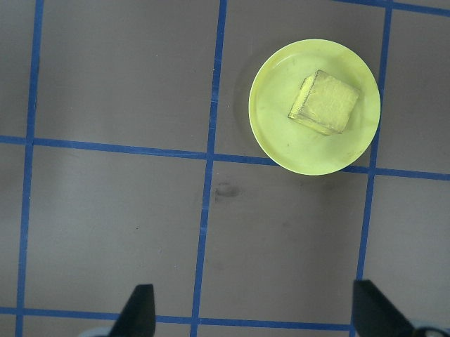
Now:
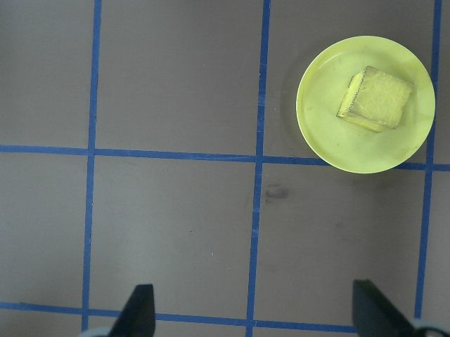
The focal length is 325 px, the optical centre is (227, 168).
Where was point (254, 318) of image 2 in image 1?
[200, 316]
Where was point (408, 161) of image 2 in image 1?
[353, 164]
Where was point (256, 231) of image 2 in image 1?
[204, 229]
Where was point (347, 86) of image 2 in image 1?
[299, 88]
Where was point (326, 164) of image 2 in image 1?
[276, 164]
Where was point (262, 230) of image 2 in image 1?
[210, 228]
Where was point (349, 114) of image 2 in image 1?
[299, 117]
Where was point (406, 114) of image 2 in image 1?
[354, 118]
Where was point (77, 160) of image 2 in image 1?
[14, 149]
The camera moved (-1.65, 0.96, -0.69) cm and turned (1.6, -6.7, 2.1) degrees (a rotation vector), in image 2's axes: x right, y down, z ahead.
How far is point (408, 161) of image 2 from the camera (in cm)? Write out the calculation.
Match in image 1: (353, 164)
Lens distortion: small
With the camera's turn undone = (353, 164) rotated by (-1.6, 6.7, -2.1) degrees = (399, 168)
Shift in x = 399 - 408 = -9 px, too small to triangulate
Estimated depth: about 45.4 cm
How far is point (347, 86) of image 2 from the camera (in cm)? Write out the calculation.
Match in image 1: (299, 88)
Lens distortion: small
With the camera's turn undone = (299, 88) rotated by (-1.6, 6.7, -2.1) degrees = (337, 92)
Shift in x = 337 - 347 = -10 px
Pixels from centre = 337 - 227 = 110 px
Depth = (focal length * move right - pixels from centre * move ahead) / shift = (325 * (-1.65) - 110 * (-0.69)) / (-10) = (-536.25 - (-75.9)) / (-10) = -460.35 / (-10) = 46.0 cm
